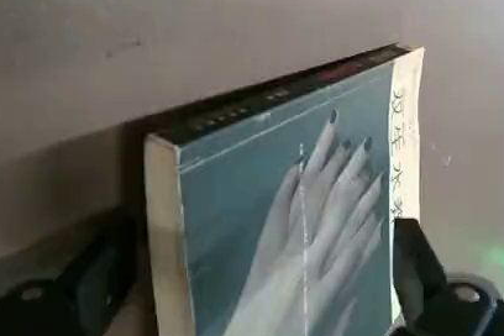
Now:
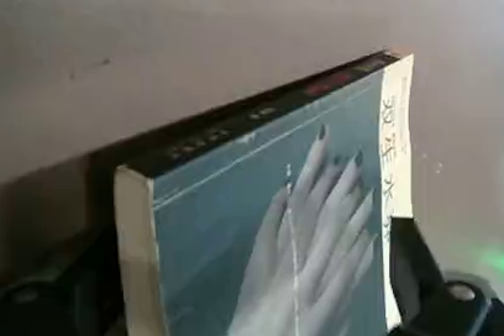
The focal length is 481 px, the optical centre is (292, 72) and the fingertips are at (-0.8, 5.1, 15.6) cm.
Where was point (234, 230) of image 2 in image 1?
[250, 200]
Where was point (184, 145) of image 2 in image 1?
[206, 118]
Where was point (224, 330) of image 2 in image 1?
[238, 292]
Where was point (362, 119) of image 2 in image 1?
[372, 107]
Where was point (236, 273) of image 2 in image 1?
[251, 240]
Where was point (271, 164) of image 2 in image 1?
[285, 142]
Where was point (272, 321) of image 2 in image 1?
[282, 290]
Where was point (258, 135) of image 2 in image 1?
[274, 114]
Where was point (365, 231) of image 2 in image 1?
[372, 214]
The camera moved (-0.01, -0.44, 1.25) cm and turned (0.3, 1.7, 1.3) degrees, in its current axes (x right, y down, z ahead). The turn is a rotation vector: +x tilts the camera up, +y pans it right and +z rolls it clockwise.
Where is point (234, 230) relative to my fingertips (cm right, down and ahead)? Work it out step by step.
In image 1: (250, 200)
Lens distortion: small
Corrected for the turn = (250, 200) rotated by (-0.3, -1.7, -1.3) degrees = (238, 204)
Disparity in y = 204 − 230 = -26 px
Pixels from centre = 204 − 72 = 132 px
Depth = (focal length × move down − pixels from centre × move ahead) ÷ disparity = (481 × (-0.44) − 132 × 1.25) ÷ (-26) = (-211.64 − 165) ÷ (-26) = -376.64 ÷ (-26) = 14.5 cm
Right of the camera = (x − centre x) × depth ÷ focal length = (234 − 292) × 14.5 ÷ 481 = -1.7 cm
Down from the camera = (y − centre y) × depth ÷ focal length = (230 − 72) × 14.5 ÷ 481 = 4.8 cm
From the fingertips = (right, down, depth) − fingertips = (-1.7, 4.8, 14.5) − (-0.8, 5.1, 15.6) = (-0.9, -0.3, -1.1) cm
Would the fingertips close on that exact spot? yes
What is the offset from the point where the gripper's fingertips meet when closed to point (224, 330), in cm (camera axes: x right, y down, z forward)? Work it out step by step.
In image 1: (238, 292)
Lens distortion: small
Corrected for the turn = (238, 292) rotated by (-0.3, -1.7, -1.3) degrees = (228, 297)
Disparity in y = 297 − 330 = -33 px
Pixels from centre = 297 − 72 = 225 px
Depth = (focal length × move down − pixels from centre × move ahead) ÷ disparity = (481 × (-0.44) − 225 × 1.25) ÷ (-33) = (-211.64 − 281.25) ÷ (-33) = -492.89 ÷ (-33) = 14.9 cm
Right of the camera = (x − centre x) × depth ÷ focal length = (224 − 292) × 14.9 ÷ 481 = -2.1 cm
Down from the camera = (y − centre y) × depth ÷ focal length = (330 − 72) × 14.9 ÷ 481 = 8.0 cm
From the fingertips = (right, down, depth) − fingertips = (-2.1, 8.0, 14.9) − (-0.8, 5.1, 15.6) = (-1.3, 2.9, -0.7) cm
Would the fingertips close on that exact spot? no
